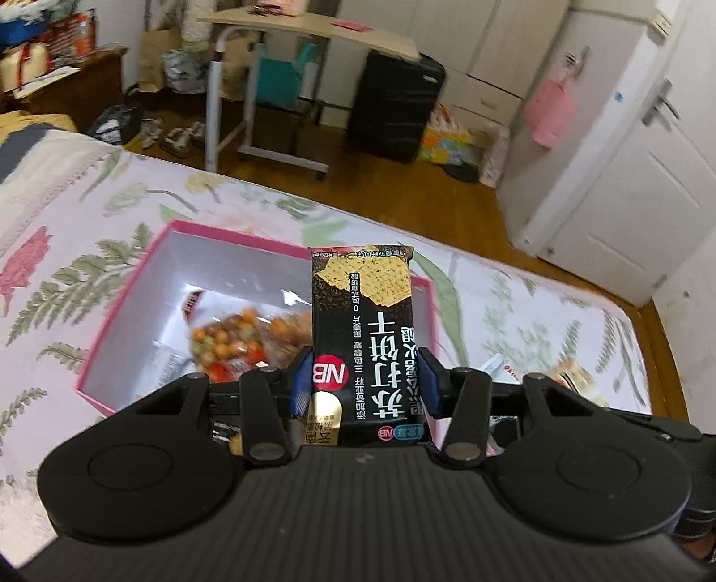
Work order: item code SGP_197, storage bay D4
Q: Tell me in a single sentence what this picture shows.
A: A black gripper holds up a dark packet of crackers over a floral bed with an open box on it, in a lived-in room.
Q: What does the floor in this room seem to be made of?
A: The floor seems to be made of brown wood or a wood-look laminate.
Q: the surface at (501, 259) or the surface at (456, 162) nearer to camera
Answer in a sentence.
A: The nearer one is the surface at (501, 259).
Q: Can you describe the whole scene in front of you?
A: My gripper is holding a black packet with white Chinese lettering above a bed with a leafy, floral cover. A pink-rimmed white box with some packaged items inside sits on the bed. Behind it are a light-topped table, a black suitcase, pale cabinets and a white door.
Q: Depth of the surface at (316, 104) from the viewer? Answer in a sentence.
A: I'd estimate 60.0 inches.
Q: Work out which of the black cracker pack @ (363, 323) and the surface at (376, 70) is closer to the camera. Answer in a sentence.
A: That's the black cracker pack @ (363, 323).
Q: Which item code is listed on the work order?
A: SGP_197
